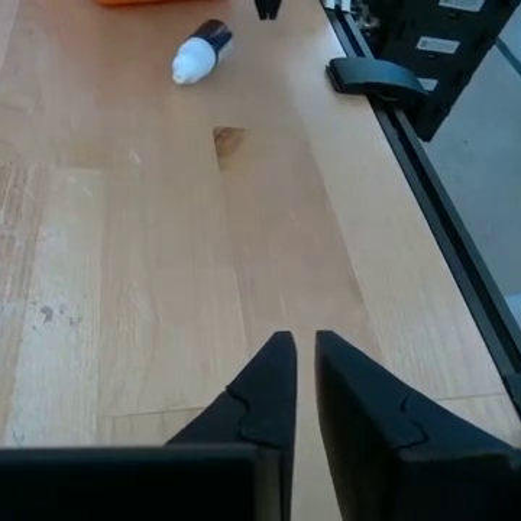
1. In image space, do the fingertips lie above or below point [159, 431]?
Above
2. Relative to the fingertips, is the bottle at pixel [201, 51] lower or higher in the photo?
Higher
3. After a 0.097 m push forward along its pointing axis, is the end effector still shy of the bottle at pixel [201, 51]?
Yes
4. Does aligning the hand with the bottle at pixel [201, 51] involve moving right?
No
